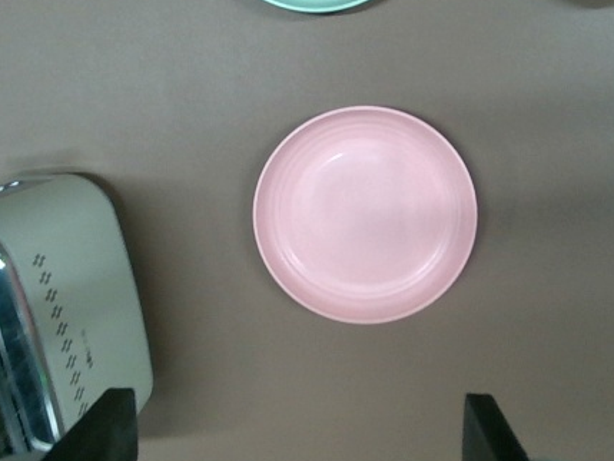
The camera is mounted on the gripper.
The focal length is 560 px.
pale pink plate position in the image	(367,215)
pixel of the toaster	(2,321)
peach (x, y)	peach not found
